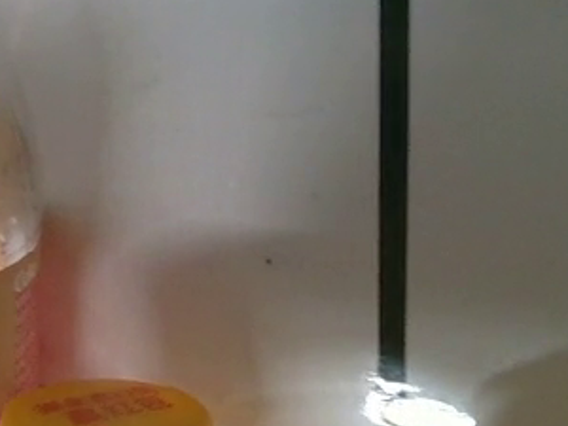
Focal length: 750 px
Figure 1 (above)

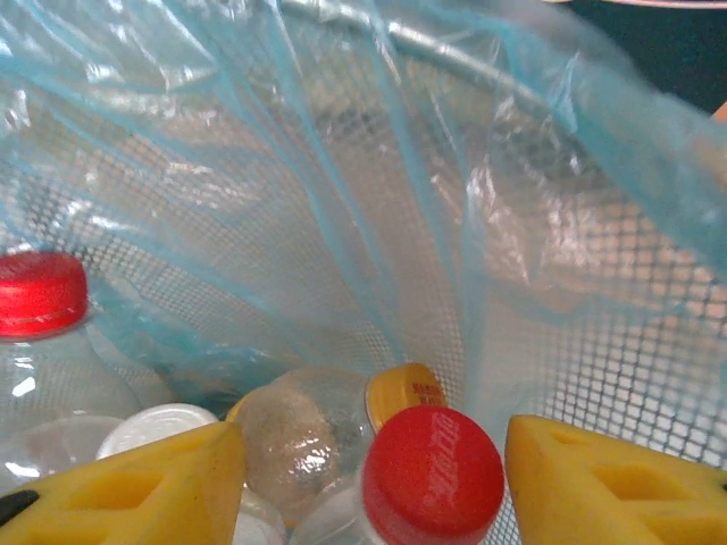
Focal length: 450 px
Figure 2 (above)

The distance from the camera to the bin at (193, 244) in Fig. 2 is 6.1 inches.
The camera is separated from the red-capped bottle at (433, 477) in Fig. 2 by 3.1 inches.
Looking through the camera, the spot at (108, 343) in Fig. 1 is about 5.1 inches away.
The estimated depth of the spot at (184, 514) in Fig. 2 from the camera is 2.6 inches.
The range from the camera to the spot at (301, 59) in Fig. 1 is 3.9 inches.
